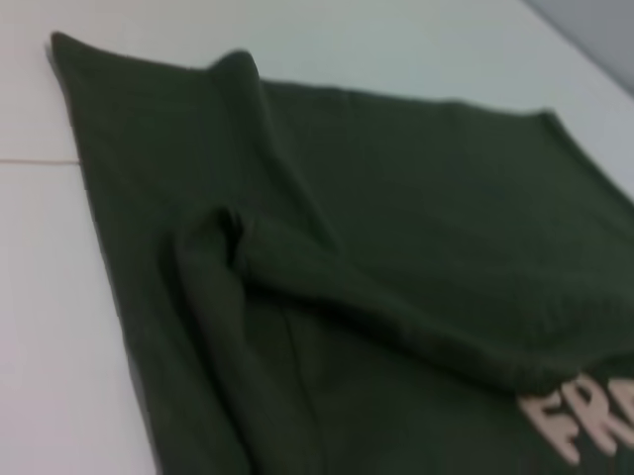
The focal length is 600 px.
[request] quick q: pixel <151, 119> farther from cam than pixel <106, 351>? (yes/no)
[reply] Yes
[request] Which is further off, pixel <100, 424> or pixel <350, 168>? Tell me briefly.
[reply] Looks like pixel <350, 168>.
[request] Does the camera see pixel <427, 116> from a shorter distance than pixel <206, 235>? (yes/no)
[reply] No
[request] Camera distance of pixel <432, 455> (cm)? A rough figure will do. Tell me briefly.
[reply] Around 29 centimetres.
